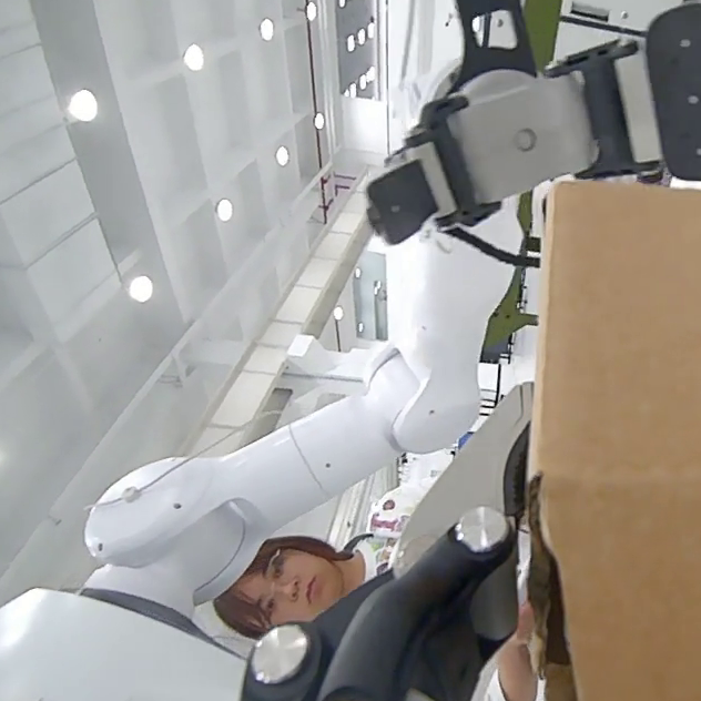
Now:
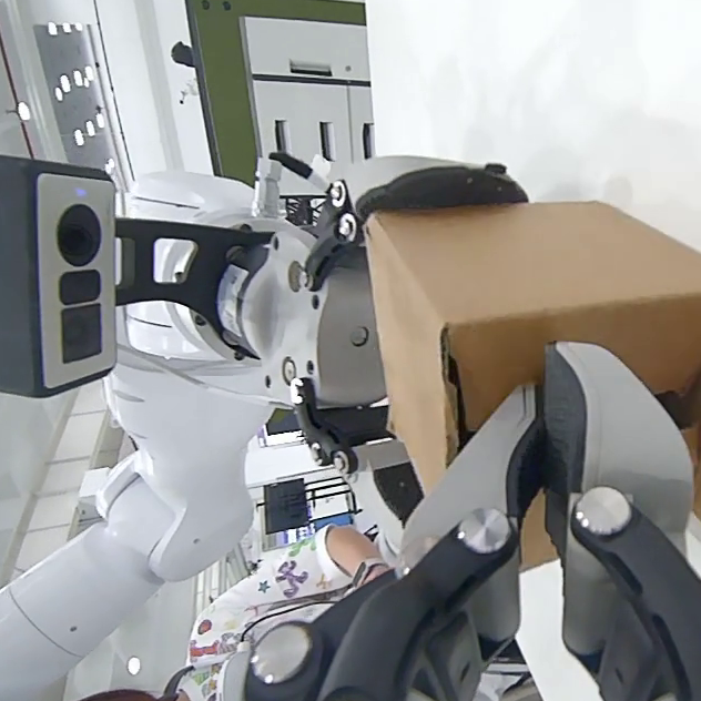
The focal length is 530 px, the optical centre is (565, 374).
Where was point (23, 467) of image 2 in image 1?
[252, 317]
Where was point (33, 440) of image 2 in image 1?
[263, 298]
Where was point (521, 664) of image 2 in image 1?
hidden
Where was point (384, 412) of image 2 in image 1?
out of view
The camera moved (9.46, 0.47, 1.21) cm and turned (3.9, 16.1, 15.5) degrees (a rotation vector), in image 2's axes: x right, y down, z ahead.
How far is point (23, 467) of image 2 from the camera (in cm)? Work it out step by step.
Same point in image 1: (252, 317)
Lens distortion: too large to triangulate
Depth ~ 468.6 cm
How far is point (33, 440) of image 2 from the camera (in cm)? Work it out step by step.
Same point in image 1: (263, 298)
Lens distortion: too large to triangulate
Depth ~ 485.7 cm
